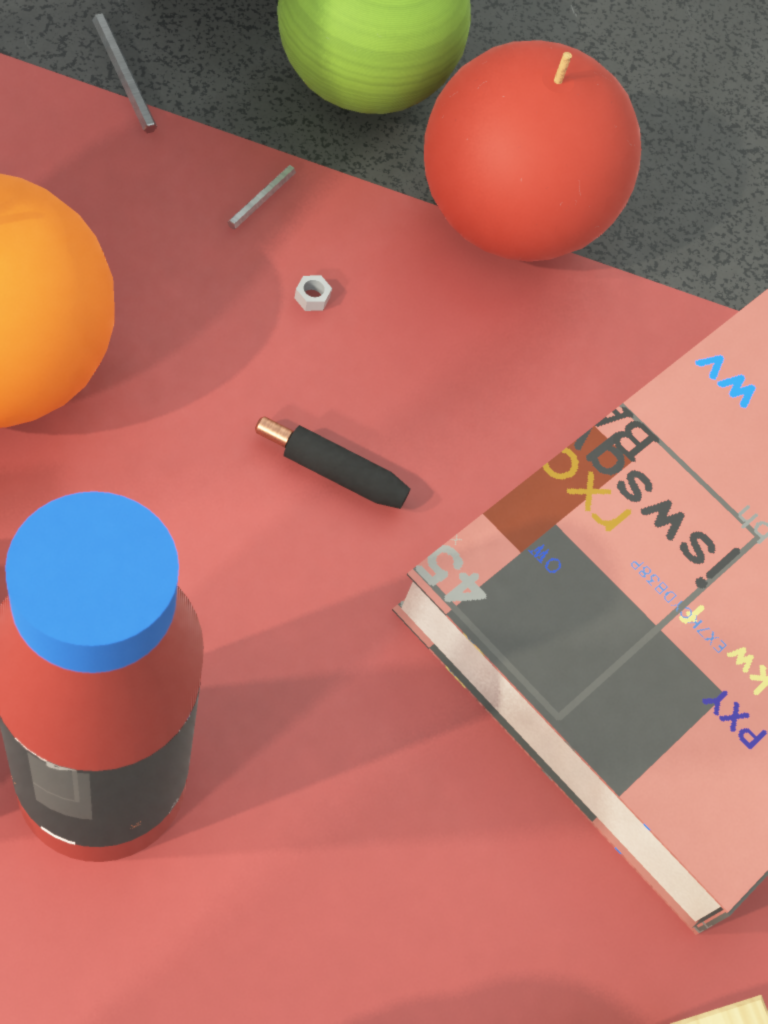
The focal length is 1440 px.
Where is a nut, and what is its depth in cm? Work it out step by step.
Location: (313, 285)
Edges: (295, 293), (330, 293)
Span in pixels = 330 - 295 = 35 px
Real span ≈ 1.1 cm
Depth = focal length * real span / span in pixels = 1440 * 1.1 / 35 = 45.3 cm
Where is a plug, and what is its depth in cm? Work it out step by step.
Location: (336, 463)
Edges: (257, 422), (405, 499)
Span in pixels = sqrt((405 - 257)^2 + (499 - 422)^2) = 167 px
Real span ≈ 4.8 cm
Depth = focal length * real span / span in pixels = 1440 * 4.8 / 167 = 41.4 cm
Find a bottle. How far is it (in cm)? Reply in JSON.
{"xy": [97, 676], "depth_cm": 26.2}
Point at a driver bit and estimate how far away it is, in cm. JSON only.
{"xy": [124, 73], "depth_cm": 46.7}
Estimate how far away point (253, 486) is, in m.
0.410
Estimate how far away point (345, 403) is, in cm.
42.8
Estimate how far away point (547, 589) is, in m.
0.382
